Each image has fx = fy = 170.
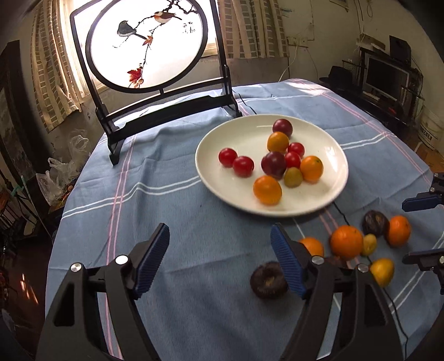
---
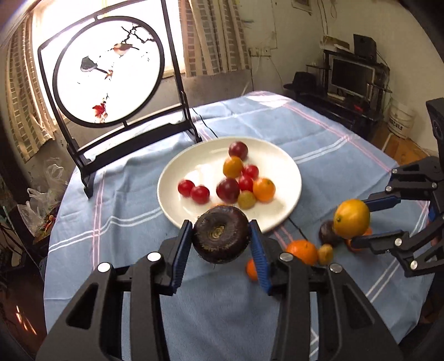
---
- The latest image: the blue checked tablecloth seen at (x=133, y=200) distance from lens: 32.5 centimeters.
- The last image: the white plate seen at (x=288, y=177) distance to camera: 29.0 centimeters.
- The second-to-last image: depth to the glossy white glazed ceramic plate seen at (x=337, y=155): 23.9 centimeters.
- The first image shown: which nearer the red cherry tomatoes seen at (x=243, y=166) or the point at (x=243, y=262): The point at (x=243, y=262).
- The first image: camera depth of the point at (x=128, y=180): 30.7 centimeters.
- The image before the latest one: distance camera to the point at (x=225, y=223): 21.6 centimeters.
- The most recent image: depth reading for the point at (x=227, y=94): 112.0 centimeters.
